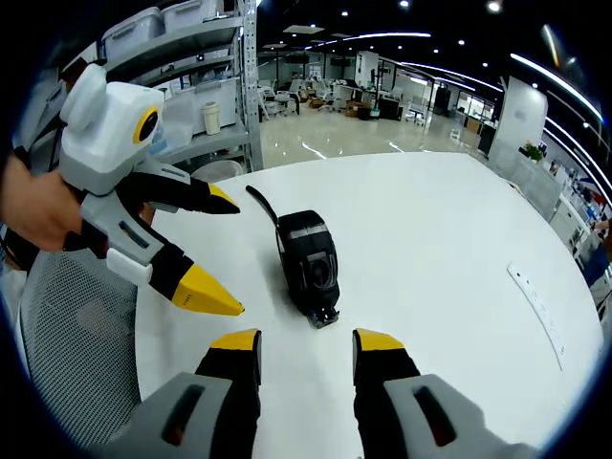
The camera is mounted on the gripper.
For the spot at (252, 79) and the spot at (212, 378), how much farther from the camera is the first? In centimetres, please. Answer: It's 53.6cm farther away.
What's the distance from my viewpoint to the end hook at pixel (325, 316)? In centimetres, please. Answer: 19.0cm or so.
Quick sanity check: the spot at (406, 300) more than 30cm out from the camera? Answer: no
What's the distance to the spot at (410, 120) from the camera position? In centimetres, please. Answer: The camera is 428.2cm from the spot at (410, 120).
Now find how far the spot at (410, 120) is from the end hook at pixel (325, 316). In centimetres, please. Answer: ~583.6cm
